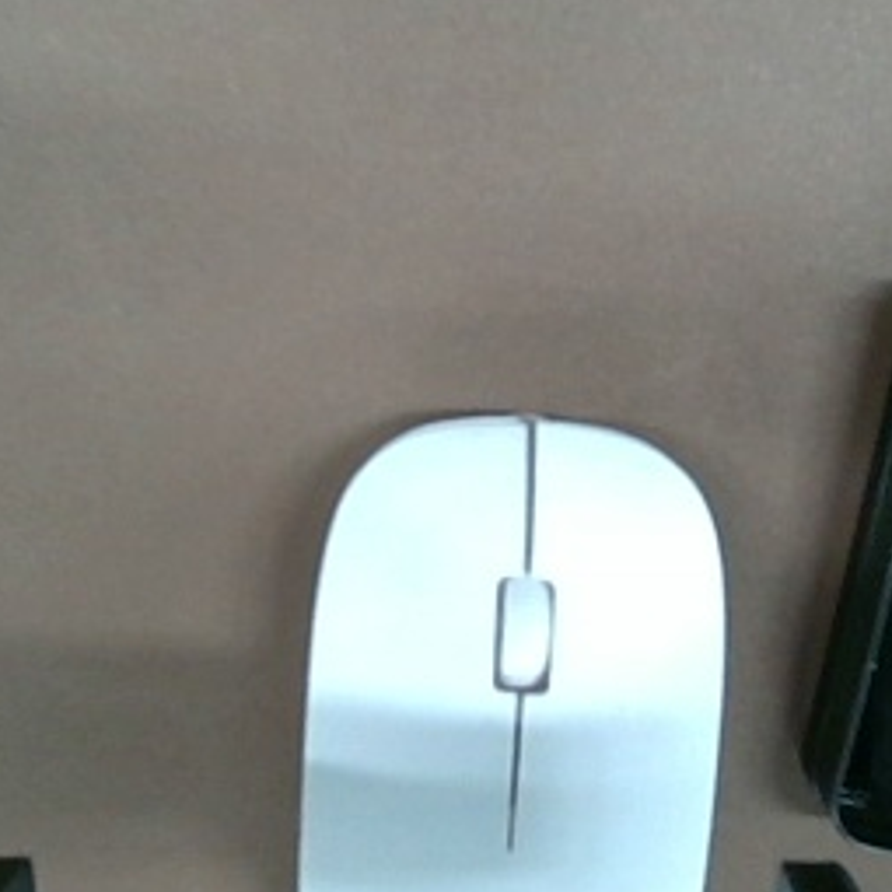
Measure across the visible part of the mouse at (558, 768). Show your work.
Actual size ≈ 5.5 cm
Edge pixels: (307, 748), (715, 782)
Size in the image = sqrt((715 - 307)^2 + (782 - 748)^2) = 409 px
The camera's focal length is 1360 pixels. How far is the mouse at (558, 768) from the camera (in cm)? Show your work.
Distance from the camera = focal length * actual size / size in the image = 1360 * 5.5 / 409 = 18.3 cm
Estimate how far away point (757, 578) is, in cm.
20.2
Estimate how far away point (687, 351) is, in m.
0.19
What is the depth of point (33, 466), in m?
0.19
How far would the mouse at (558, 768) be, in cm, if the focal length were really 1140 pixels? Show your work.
Distance from the camera = focal length * actual size / size in the image = 1140 * 5.5 / 409 = 15.3 cm
